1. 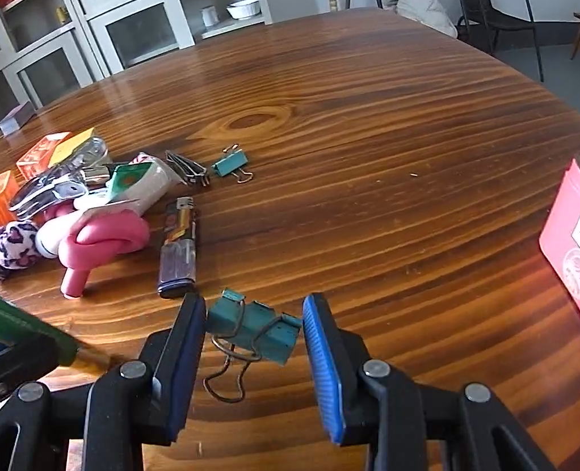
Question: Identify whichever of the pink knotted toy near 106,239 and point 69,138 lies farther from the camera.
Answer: Point 69,138.

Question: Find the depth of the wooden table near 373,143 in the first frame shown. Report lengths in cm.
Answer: ~27cm.

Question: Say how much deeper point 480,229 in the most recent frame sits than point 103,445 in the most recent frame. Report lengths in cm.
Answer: ~14cm.

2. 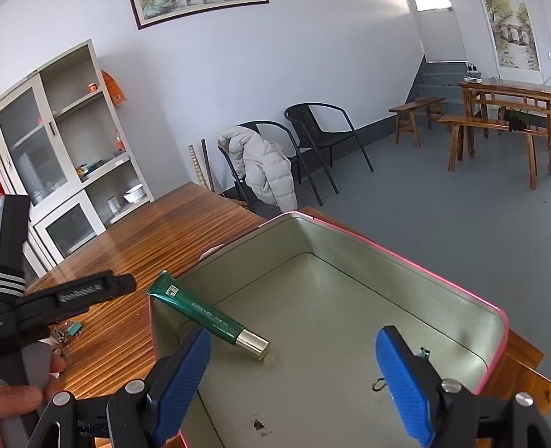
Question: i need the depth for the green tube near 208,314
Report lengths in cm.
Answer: ~22cm.

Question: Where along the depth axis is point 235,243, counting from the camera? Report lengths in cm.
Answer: ~28cm.

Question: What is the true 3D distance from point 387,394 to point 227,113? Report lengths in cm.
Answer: ~229cm.

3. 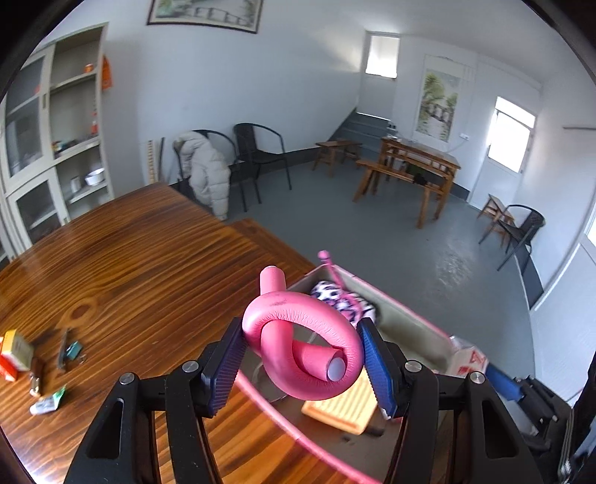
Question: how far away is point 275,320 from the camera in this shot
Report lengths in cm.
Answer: ~10cm.

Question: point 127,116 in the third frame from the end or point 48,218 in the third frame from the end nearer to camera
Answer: Point 48,218 in the third frame from the end.

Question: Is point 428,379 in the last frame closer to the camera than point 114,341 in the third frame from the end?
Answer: Yes.

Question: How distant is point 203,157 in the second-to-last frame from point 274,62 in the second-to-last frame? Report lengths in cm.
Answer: ~109cm.

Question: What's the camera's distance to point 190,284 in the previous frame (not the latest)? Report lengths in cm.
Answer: ~26cm.

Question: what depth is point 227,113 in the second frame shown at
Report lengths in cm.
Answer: ~214cm.

